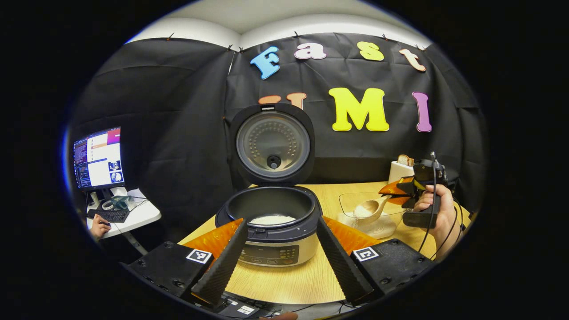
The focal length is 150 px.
What's the range from the camera to point <166, 176>?
A. 24.7 in
B. 38.8 in
Answer:
A. 24.7 in
What's the range from the camera to point <210, 69>?
A. 13.7 in
B. 58.0 in
C. 28.2 in
Answer:
C. 28.2 in
What's the range from the camera to point <361, 146>?
A. 5.9 in
B. 9.7 in
C. 26.4 in
D. 16.0 in
Answer:
C. 26.4 in
What's the range from the camera to point <249, 169>?
A. 14.6 in
B. 10.0 in
C. 6.8 in
D. 4.7 in
Answer:
A. 14.6 in
What's the range from the camera to point <213, 161>?
A. 20.2 in
B. 33.5 in
Answer:
B. 33.5 in
What's the range from the camera to point <328, 127>?
A. 19.2 in
B. 27.9 in
Answer:
B. 27.9 in
camera to point <368, 189> distance pls
A. 11.3 in
B. 24.6 in
C. 53.5 in
Answer:
B. 24.6 in
